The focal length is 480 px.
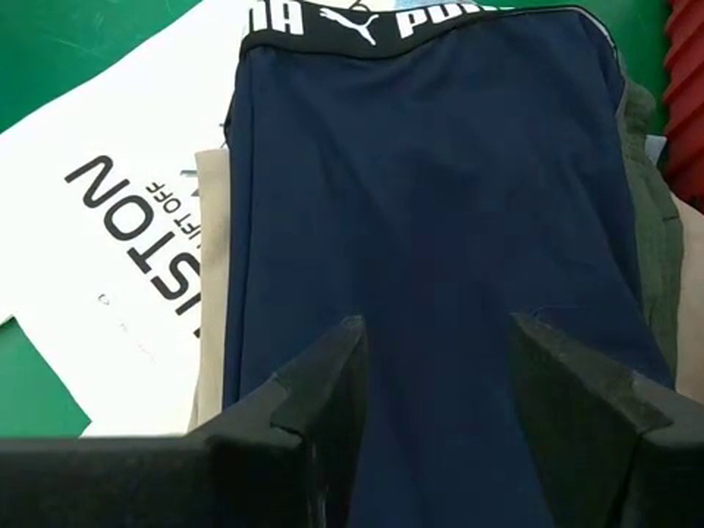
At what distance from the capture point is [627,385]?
0.068 metres

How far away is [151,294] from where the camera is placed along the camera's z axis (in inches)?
12.27

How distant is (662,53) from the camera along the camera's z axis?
37.1cm

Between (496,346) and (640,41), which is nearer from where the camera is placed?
(496,346)

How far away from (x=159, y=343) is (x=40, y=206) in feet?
0.402

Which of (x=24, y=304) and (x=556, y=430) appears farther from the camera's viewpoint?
(x=24, y=304)

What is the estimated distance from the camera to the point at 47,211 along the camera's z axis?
322mm

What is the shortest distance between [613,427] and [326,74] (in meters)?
0.211

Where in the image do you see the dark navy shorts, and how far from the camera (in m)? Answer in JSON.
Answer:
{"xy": [430, 220], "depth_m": 0.213}

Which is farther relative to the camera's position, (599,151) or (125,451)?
(599,151)

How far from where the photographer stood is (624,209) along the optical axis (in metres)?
0.206

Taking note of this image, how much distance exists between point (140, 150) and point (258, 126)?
0.150 metres

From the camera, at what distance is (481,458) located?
19.7 centimetres

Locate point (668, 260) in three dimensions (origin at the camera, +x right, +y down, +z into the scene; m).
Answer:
(0.160, -0.002, 0.229)

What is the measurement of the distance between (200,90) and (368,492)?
11.41 inches

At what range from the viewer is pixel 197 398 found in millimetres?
249

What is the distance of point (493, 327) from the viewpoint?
0.204 m

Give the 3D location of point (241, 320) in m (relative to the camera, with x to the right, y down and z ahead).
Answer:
(-0.048, 0.024, 0.210)
